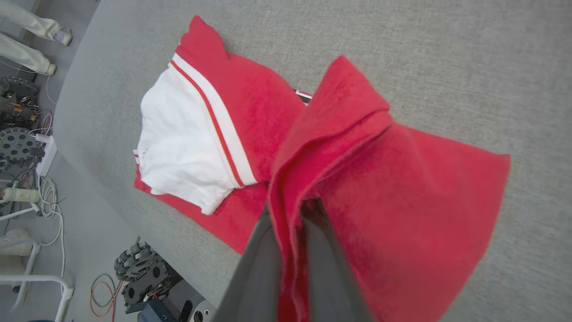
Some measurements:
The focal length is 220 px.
Query: depth check: the surface at (510,85) vs the surface at (268,40), which is farther
Answer in a sentence.
Result: Between the surface at (510,85) and the surface at (268,40), the object deeper in the scene is the surface at (268,40).
Query: The surface at (418,274) closer than 20cm to the lens? (yes/no)
Result: yes
Query: So which is further, the surface at (144,128) or the surface at (115,156)? Answer in a sentence.
Result: Of the surface at (144,128) and the surface at (115,156), the more remote from the camera is the surface at (115,156).
Query: Report the depth value at the surface at (149,69). Tell me briefly.
Result: The surface at (149,69) is at a depth of 29cm.
Query: Estimate depth: the surface at (325,23). Tell me briefly.
Result: The surface at (325,23) is at a depth of 18cm.
Query: Calculate the distance from the surface at (418,274) to the surface at (325,23). Answer in a sentence.
Result: distance from the surface at (418,274) to the surface at (325,23) is roughly 20cm
